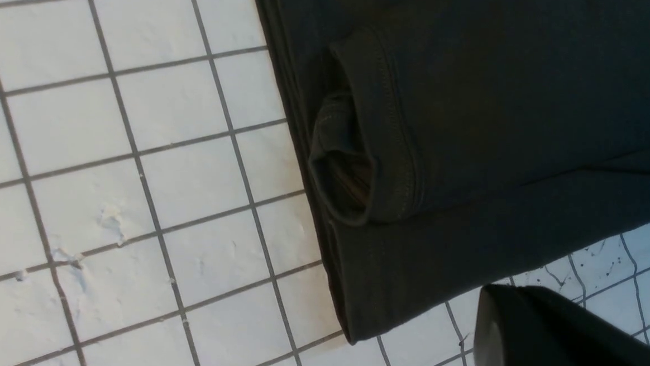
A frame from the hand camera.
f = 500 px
### the depth at point (x=357, y=362)? Roughly is fine. Spell it out.
twenty-eight centimetres

### Estimate how far from the lens the cuff at (x=361, y=151) is. Roughly is fine. Spell it out.
twenty-five centimetres

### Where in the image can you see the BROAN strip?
not visible

